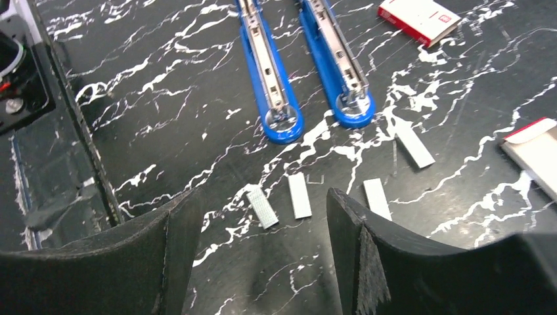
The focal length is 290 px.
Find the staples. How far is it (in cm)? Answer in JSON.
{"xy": [299, 195], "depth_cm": 22.4}
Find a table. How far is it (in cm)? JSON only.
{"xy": [163, 98], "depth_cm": 29.5}
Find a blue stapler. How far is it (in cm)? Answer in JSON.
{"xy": [269, 72], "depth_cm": 25.6}
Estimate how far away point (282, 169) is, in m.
0.24
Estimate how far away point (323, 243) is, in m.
0.21
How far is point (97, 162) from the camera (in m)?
0.28
